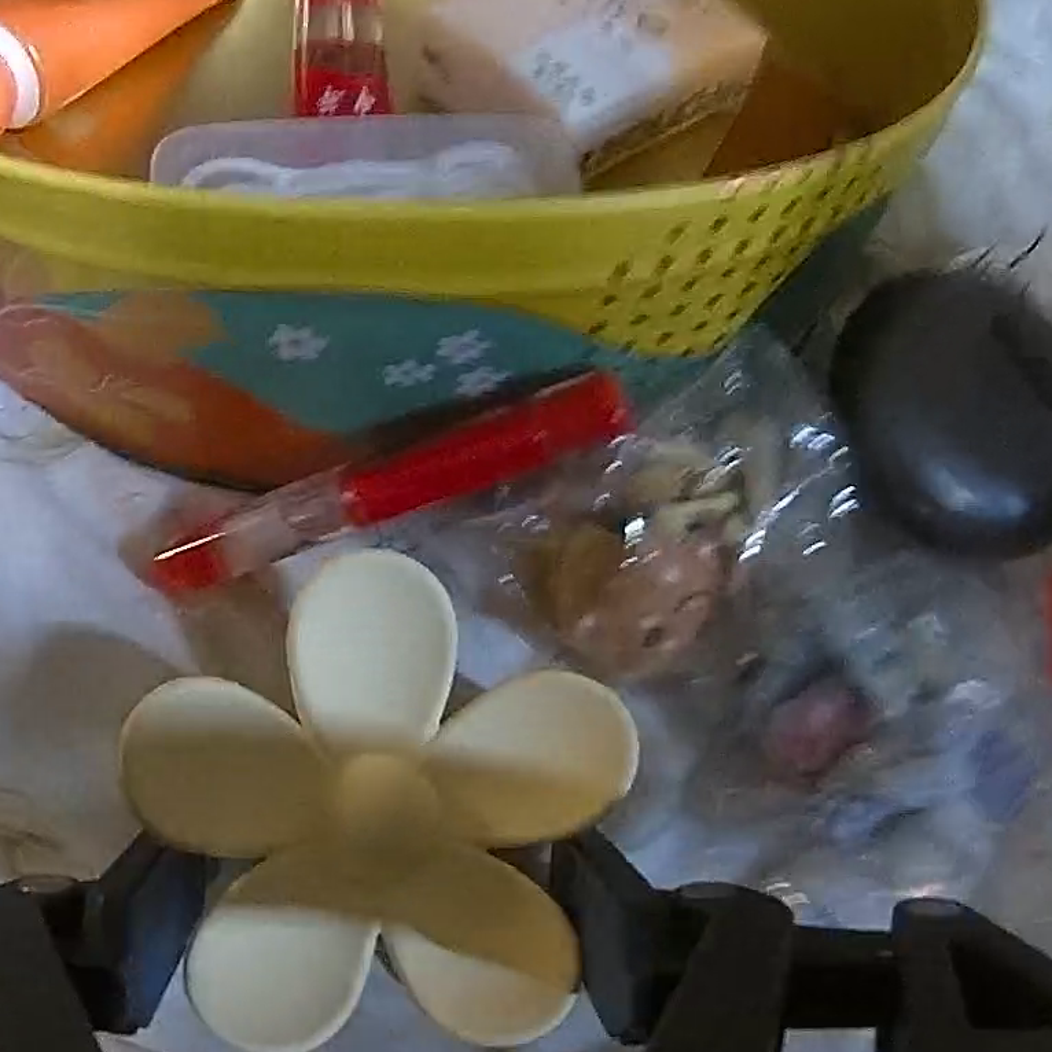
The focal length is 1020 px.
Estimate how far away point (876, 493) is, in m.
0.171
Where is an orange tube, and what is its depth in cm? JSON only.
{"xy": [44, 39], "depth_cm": 20.5}
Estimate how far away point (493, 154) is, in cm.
19.2
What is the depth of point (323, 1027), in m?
0.126
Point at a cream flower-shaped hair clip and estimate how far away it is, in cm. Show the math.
Position in the image: (366, 813)
Opposite edges: (136, 814), (627, 788)
Apparent size = √((627 - 136)² + (814 - 788)²) = 492 px
Actual size ≈ 6.6 cm
Distance = focal length × actual size / apparent size = 1020 × 6.6 / 492 = 13.7 cm
